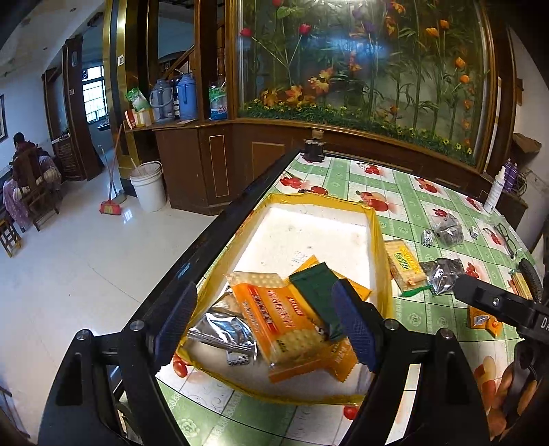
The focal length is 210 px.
Depth of pixel (400, 248) from the viewer (cm)? Number only.
27.6

For this image, is pixel (338, 375) less than 32 centimetres away from the camera?
Yes.

I need to know if pixel (288, 49) is closer than 150 centimetres to the camera.
Yes.

Can you estimate how far pixel (338, 375) is from pixel (287, 319) (cm)? Number only.
7.6

Depth estimate for pixel (115, 193), please. (in cm) Number only.
192.3

Need the closer of pixel (287, 319) and pixel (325, 198) to the camera.
pixel (287, 319)

I'd like the distance from the camera to pixel (398, 336). (in cm) Number only.
6.2

